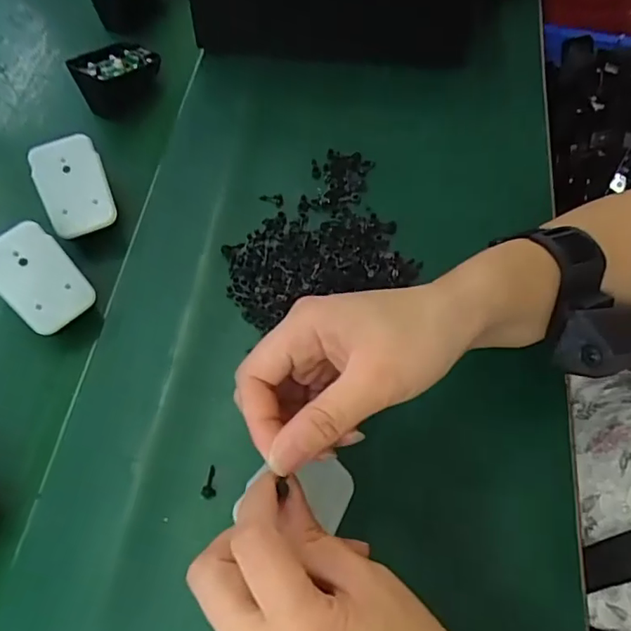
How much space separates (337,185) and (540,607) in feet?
0.96

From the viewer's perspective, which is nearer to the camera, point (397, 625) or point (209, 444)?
point (397, 625)

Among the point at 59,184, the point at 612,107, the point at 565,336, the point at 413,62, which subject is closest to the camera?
the point at 565,336

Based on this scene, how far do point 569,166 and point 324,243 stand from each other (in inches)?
16.49

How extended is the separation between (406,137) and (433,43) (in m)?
0.10

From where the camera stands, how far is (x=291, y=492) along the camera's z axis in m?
0.23

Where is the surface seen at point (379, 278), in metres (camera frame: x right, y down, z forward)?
(0.043, -0.025, 0.359)

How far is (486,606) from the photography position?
0.29 metres

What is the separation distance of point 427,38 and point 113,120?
27.7cm

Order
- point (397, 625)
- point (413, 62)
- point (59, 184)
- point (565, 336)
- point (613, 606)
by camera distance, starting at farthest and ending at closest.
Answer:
point (413, 62) → point (59, 184) → point (613, 606) → point (565, 336) → point (397, 625)

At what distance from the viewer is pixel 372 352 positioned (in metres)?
0.23

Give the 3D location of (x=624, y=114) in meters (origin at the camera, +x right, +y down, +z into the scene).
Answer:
(0.375, -0.245, 0.657)

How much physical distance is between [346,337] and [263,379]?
4.0 cm

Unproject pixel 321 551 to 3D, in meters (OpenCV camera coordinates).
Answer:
(0.002, 0.094, 0.216)

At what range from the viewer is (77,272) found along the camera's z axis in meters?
0.34

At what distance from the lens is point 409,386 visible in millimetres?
235

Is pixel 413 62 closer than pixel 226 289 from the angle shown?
No

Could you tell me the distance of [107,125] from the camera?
17.06 inches

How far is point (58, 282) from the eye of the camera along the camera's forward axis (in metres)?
0.34

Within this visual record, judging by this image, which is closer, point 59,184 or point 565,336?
point 565,336

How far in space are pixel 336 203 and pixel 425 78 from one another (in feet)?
0.60

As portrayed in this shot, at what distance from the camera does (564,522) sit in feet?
0.95

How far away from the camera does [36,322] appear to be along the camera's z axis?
1.075ft
